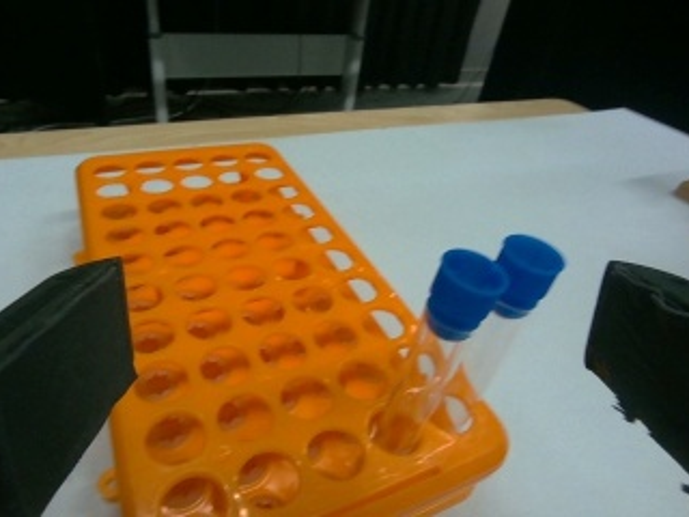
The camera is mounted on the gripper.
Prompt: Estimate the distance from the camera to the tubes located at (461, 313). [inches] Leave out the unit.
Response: 4.5

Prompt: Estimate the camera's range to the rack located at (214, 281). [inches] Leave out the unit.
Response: 8.0

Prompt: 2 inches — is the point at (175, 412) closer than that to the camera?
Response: no

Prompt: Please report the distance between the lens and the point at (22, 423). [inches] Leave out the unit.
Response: 2.2

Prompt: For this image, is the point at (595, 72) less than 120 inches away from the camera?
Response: yes

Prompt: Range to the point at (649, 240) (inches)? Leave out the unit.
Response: 15.4

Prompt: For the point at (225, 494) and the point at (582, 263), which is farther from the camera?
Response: point at (582, 263)

